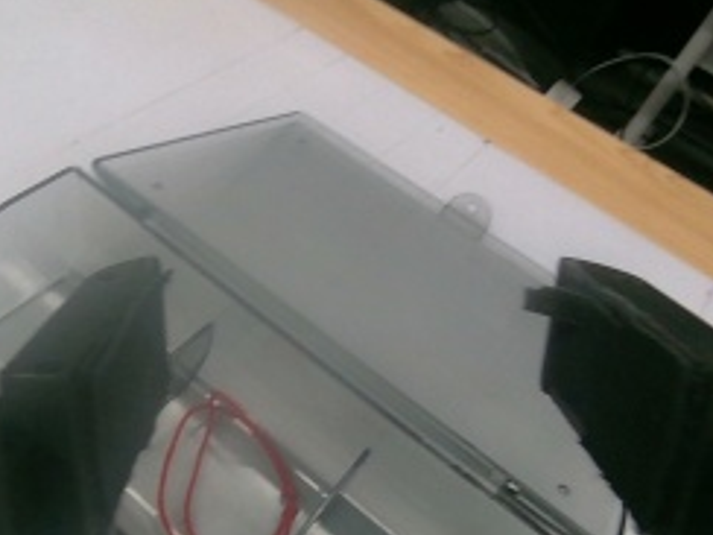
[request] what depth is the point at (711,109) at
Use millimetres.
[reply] It's 1774 millimetres away.
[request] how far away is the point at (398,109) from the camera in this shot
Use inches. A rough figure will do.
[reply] It's roughly 13 inches from the lens.
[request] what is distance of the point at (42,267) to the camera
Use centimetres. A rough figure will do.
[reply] About 20 centimetres.
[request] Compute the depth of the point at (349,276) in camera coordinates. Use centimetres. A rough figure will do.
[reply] The depth is 24 centimetres.
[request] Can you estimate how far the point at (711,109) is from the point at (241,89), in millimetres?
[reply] Somewhere around 1808 millimetres.
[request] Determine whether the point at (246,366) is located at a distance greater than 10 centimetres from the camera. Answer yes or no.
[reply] Yes.
